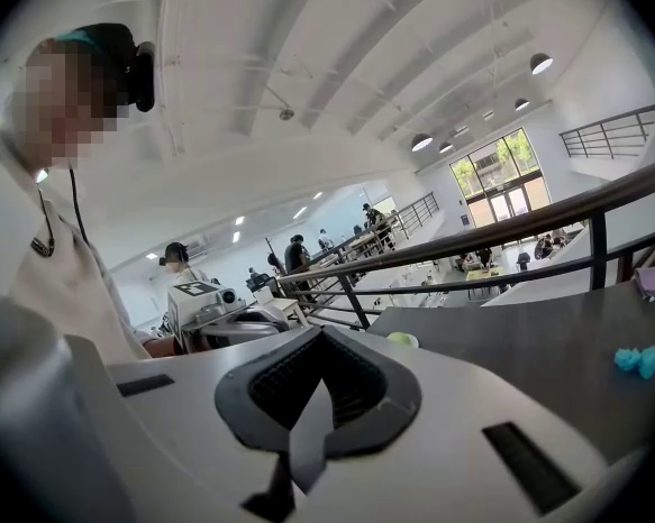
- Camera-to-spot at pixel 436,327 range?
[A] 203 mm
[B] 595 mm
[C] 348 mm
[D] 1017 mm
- [B]
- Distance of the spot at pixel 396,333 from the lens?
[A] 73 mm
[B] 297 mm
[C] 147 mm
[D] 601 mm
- [D]
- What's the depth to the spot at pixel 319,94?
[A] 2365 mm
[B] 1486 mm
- [A]
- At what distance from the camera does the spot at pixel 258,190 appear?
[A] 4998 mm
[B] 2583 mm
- [B]
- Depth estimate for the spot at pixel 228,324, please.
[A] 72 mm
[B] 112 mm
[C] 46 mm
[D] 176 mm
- [D]
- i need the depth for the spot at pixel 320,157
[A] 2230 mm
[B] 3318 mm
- [B]
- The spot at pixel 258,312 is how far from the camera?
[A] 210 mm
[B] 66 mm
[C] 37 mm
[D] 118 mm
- [A]
